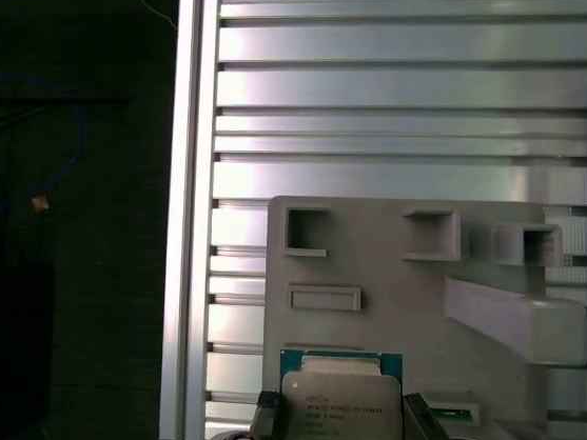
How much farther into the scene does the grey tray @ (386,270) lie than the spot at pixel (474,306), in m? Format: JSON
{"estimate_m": 0.059}
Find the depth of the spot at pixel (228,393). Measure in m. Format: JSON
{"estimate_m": 0.338}
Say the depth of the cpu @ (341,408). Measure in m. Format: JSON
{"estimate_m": 0.135}
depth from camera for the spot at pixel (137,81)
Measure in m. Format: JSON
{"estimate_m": 1.209}
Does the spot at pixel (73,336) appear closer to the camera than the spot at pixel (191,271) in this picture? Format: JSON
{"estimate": false}
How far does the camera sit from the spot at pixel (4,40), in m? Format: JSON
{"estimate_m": 1.238}
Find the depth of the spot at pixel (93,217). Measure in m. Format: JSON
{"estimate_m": 1.193}
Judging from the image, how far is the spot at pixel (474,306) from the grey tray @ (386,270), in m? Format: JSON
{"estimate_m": 0.075}
